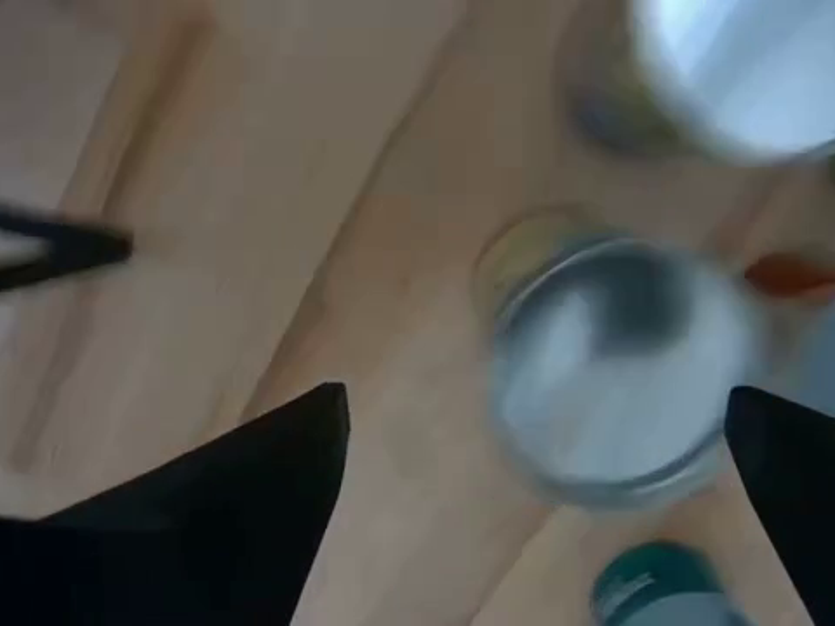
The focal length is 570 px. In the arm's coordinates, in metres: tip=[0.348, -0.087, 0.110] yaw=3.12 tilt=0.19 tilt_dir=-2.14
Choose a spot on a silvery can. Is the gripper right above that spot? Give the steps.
Silvery can: pixel (614, 376)
Spot straight below the gripper: (528, 375)
Error right in the image ~ 0.021 m
Error up in the image ~ -0.002 m
Image right, in the arm's axes = (cos(yaw), sin(yaw)) = (cos(3.12), sin(3.12)) = (-1.000, 0.022)
Image up, in the arm's axes = (-sin(yaw), cos(yaw)) = (-0.022, -1.000)
Move = error right * image right + error up * image up = 0.021 * (-1.000, 0.022) + (-0.002) * (-0.022, -1.000) = (-0.021, 0.002) m
Goal = tip + move = (0.348, -0.087) + (-0.021, 0.002) = (0.327, -0.085) m
Distance to move = sqrt((-0.021)**2 + 0.002**2) = 0.021 m
Lined up (within 0.02 m)? 0.021 >= 0.02, so no
